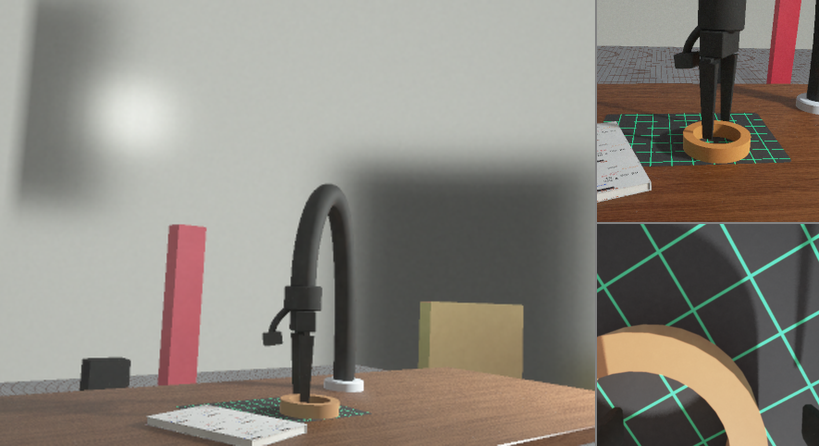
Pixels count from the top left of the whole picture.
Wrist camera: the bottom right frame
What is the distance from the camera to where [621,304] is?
0.114 metres

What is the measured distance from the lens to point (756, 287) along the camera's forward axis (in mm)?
110

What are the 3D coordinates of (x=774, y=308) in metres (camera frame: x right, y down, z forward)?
(0.031, -0.012, 0.111)

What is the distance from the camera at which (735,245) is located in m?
0.107

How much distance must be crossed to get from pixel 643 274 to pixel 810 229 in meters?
0.078

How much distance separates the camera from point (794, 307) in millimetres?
111

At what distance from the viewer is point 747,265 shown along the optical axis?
108 mm

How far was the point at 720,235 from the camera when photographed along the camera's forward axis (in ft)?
0.349

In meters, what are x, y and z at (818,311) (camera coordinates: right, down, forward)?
(0.052, -0.011, 0.110)

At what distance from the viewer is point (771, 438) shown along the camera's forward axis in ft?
0.402

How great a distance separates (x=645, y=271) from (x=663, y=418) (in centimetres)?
7.3

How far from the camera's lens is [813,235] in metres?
0.105

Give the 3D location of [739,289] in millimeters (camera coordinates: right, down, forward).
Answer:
(15, -21, 110)

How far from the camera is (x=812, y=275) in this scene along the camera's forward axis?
0.354 ft

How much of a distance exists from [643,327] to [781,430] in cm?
8.6

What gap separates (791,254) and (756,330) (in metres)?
0.038
